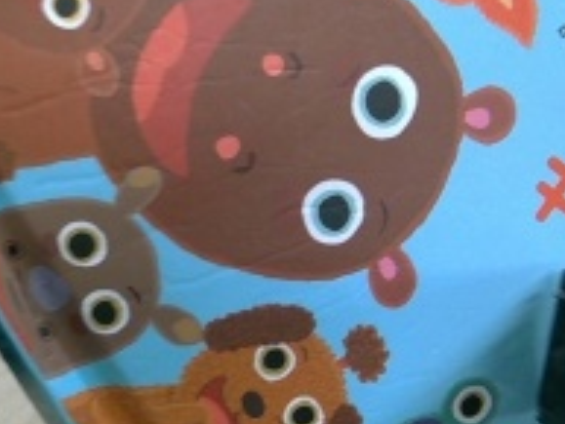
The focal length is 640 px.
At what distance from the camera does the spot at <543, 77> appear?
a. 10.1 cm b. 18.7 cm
a
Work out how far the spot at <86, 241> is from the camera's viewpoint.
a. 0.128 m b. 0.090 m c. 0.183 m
b
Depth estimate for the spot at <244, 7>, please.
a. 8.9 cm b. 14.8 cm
a
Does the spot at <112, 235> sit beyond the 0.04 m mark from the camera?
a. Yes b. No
a
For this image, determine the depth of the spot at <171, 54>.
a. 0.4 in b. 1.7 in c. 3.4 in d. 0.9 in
c
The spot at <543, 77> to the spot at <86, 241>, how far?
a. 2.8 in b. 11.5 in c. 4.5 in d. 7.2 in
a
